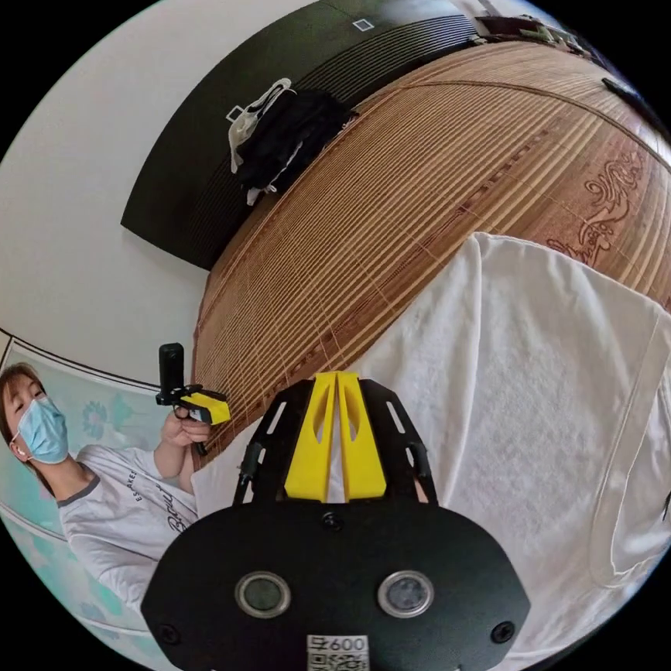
Input: How far apart, point to point, are the spot at 284,480 and the spot at 166,301?
A: 198.7 centimetres
B: 138.6 centimetres
Output: B
Input: Tell me the distance from the camera to the spot at 268,169.
A: 227.2 centimetres
B: 137.1 centimetres
C: 49.9 centimetres
D: 82.8 centimetres
Output: C
Input: Which is more close to camera, the spot at 422,199 or the spot at 184,466?
A: the spot at 422,199
B: the spot at 184,466
Output: A
Input: the depth at the spot at 166,301?
A: 102.7 centimetres
B: 28.3 centimetres
C: 53.9 centimetres
D: 14.9 centimetres
Output: A
Input: How much extra distance from the camera does the spot at 512,388 have compared with the spot at 284,480?
A: 6.0 centimetres
B: 20.3 centimetres
C: 11.1 centimetres
Output: A
Input: How far does the spot at 470,302 lie from the point of view of this shot?
A: 15.2 centimetres
B: 30.1 centimetres
Output: A
Input: How much distance lies between the spot at 422,199 and the spot at 470,302, point to point?
A: 8.3 centimetres
B: 16.3 centimetres
Output: B
